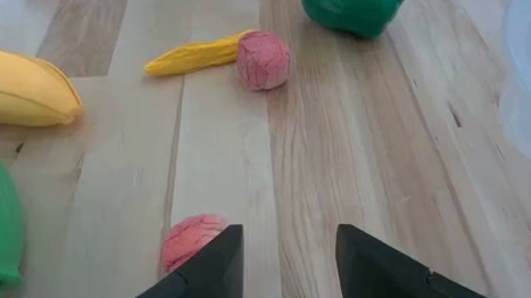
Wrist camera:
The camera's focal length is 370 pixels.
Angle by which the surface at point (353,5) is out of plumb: 12 deg
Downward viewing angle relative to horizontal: 52 deg
